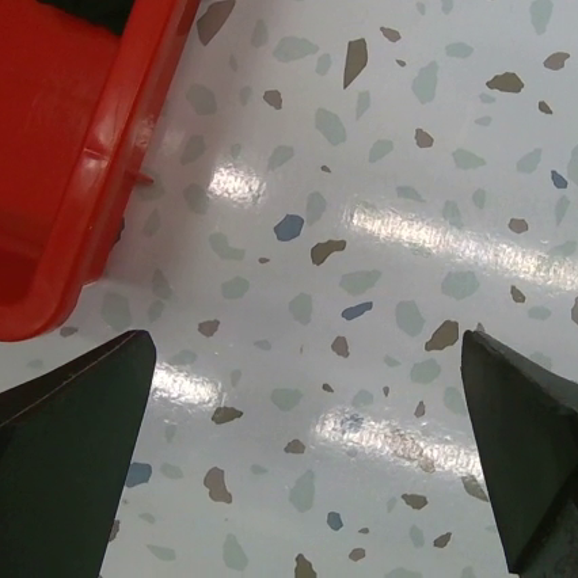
whats the distance to the red tray at x=25, y=109 from the gripper fingers
Use metres. Return JSON.
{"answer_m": 0.206}

